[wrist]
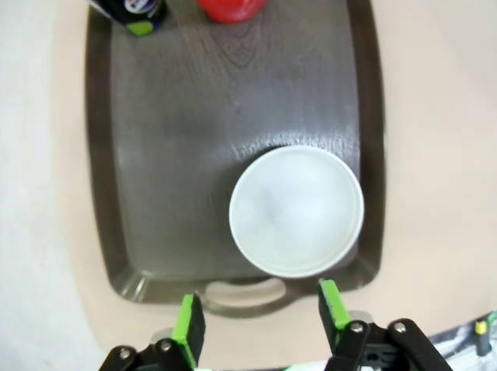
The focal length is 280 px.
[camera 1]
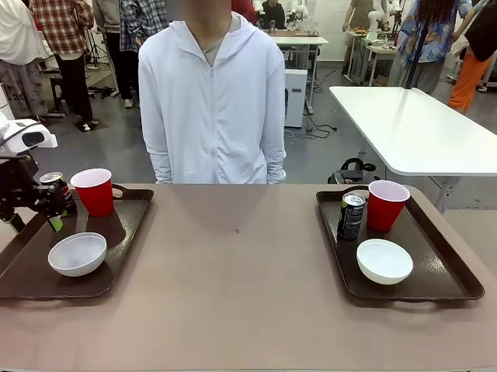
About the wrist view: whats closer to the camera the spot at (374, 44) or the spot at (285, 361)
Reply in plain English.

That's the spot at (374, 44).

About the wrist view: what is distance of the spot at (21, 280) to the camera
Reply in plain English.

Approximately 11.7 in.

